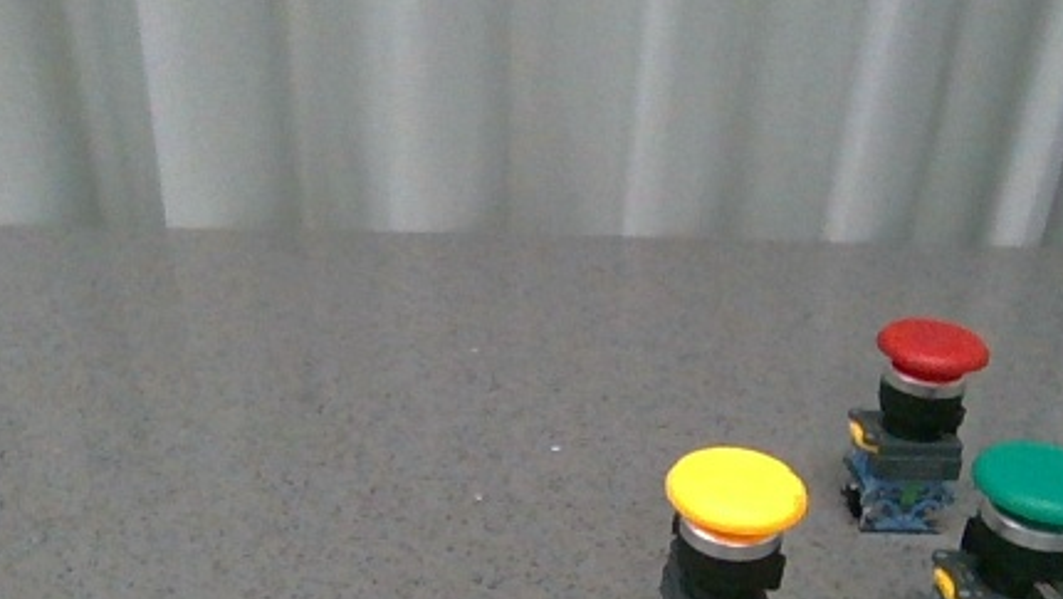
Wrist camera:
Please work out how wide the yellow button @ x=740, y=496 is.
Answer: about 37 millimeters
